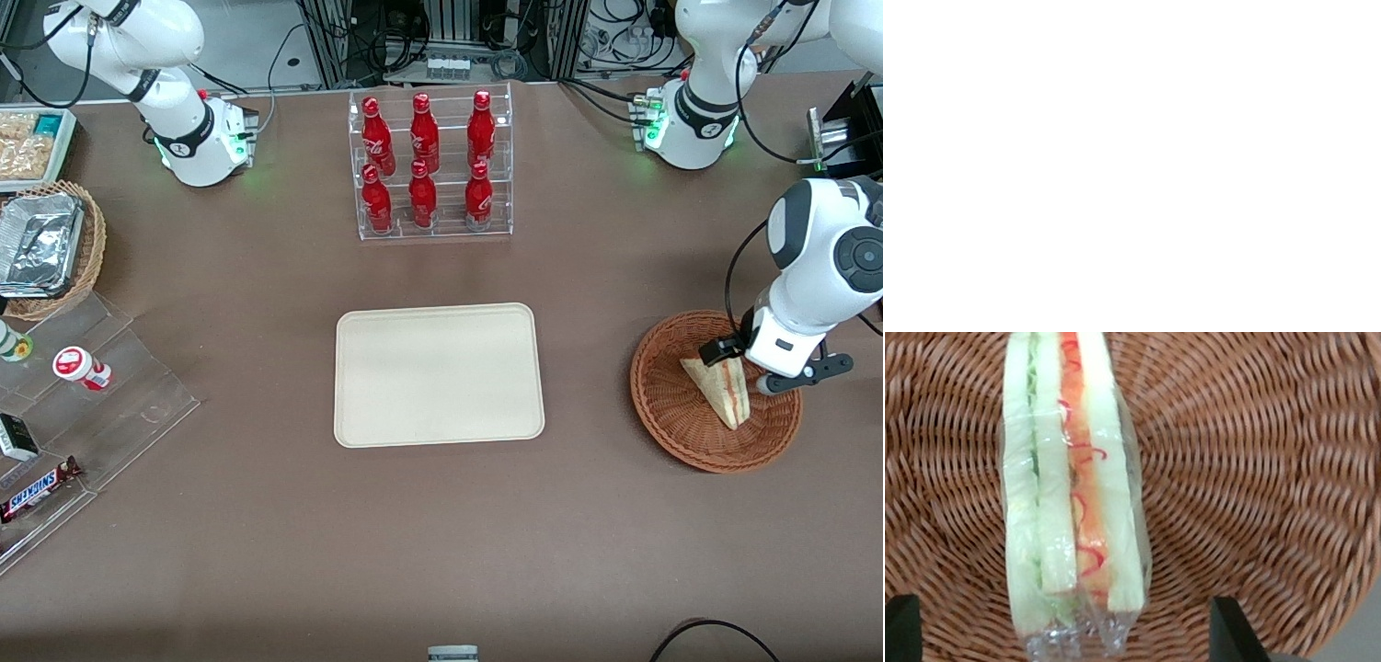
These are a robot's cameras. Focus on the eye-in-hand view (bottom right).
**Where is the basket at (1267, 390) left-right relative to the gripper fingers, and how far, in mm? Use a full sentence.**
The side-to-side move that centers the gripper on the basket at (1267, 390) is 99 mm right.

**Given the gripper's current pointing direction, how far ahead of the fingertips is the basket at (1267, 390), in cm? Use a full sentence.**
For the fingertips to be even with the basket at (1267, 390), the arm must advance 11.1 cm.

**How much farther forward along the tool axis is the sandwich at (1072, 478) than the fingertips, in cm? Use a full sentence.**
Measured along the approach axis, the fingertips are short of the sandwich at (1072, 478) by 3.2 cm.

